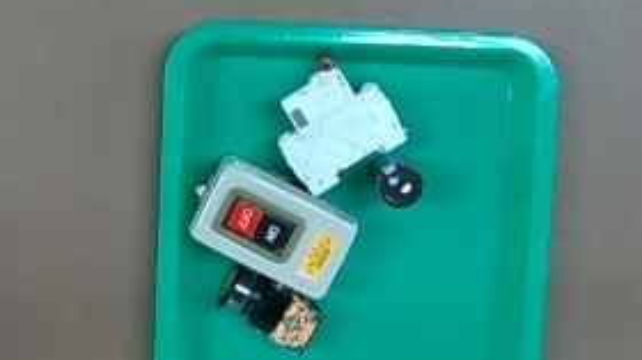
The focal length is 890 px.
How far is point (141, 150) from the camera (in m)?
0.619
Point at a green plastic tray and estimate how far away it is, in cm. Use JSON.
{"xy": [432, 331], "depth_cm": 62.6}
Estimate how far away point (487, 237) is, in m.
0.622
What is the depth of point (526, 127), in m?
0.602
